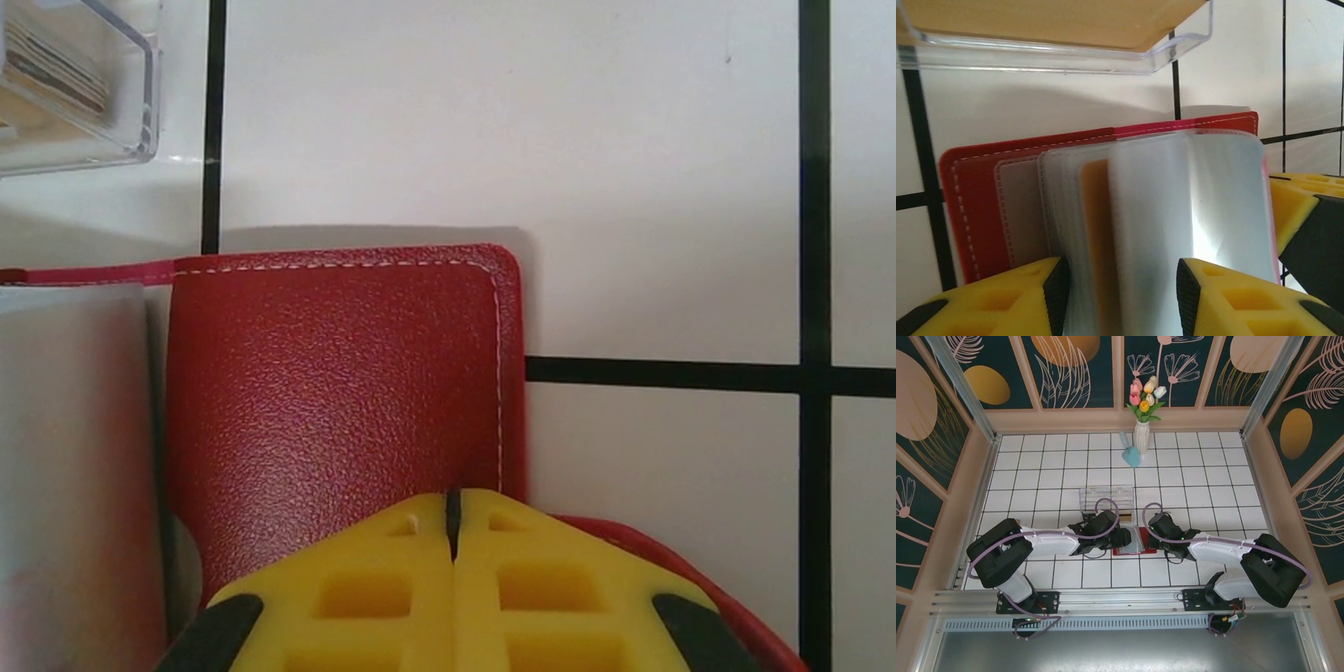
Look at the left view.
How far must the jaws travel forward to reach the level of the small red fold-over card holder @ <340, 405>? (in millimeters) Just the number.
15
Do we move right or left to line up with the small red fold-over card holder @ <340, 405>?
left
